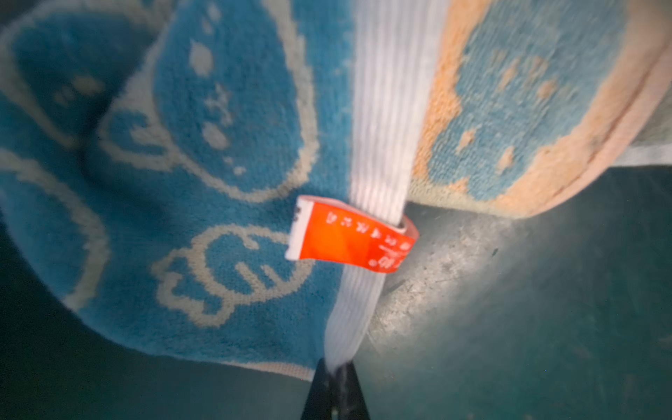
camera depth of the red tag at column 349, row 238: 76 millimetres
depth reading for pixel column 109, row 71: 80 millimetres
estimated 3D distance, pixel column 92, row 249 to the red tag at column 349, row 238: 97 millimetres
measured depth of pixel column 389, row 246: 79 millimetres
